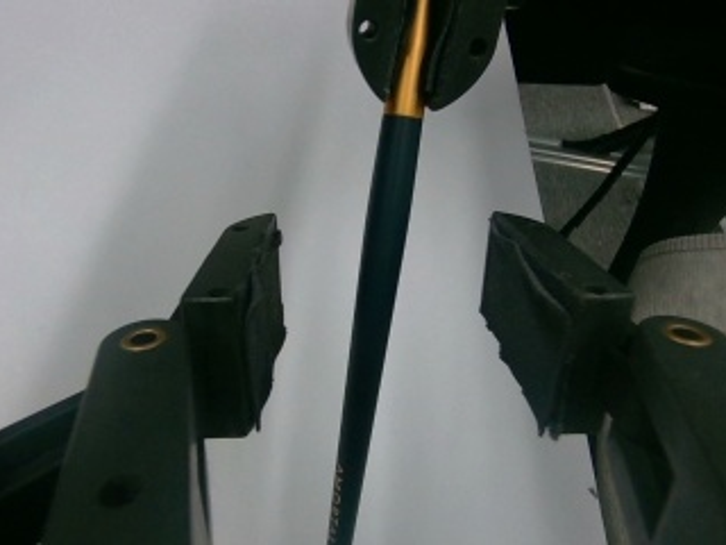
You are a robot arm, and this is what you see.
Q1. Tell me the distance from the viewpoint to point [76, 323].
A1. Around 18.9 centimetres.

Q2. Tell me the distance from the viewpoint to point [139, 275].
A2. Around 20.5 centimetres.

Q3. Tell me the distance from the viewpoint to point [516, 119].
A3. Around 30.3 centimetres.

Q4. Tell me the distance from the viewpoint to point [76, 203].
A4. Around 22.4 centimetres.

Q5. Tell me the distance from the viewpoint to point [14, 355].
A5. Around 17.8 centimetres.

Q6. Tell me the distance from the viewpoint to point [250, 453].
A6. Around 16.9 centimetres.

